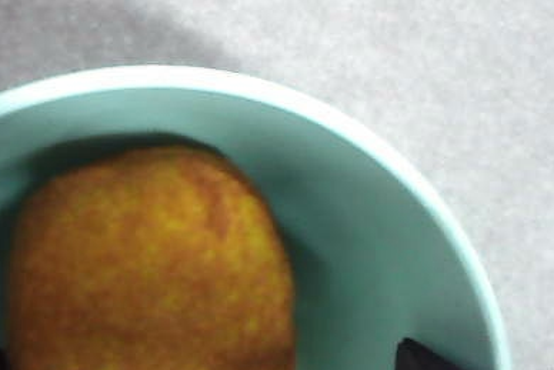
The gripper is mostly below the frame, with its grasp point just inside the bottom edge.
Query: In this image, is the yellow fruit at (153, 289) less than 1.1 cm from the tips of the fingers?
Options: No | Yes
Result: No
